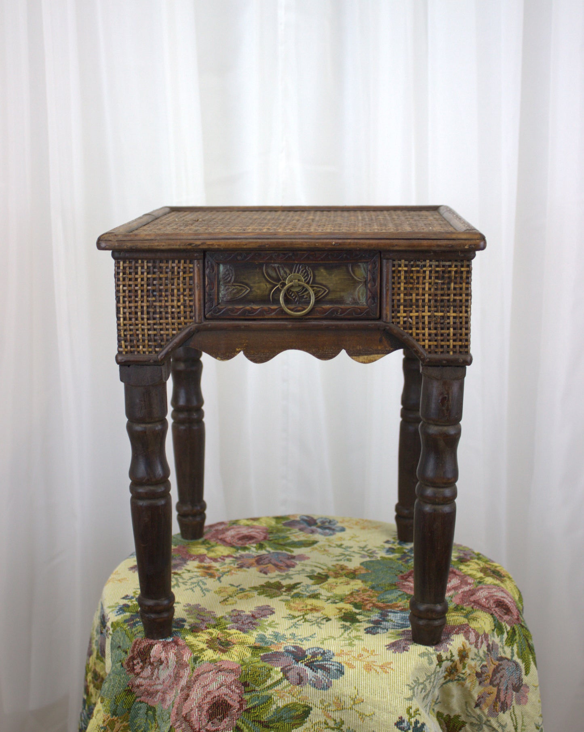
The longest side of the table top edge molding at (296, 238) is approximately 0.360 metres.
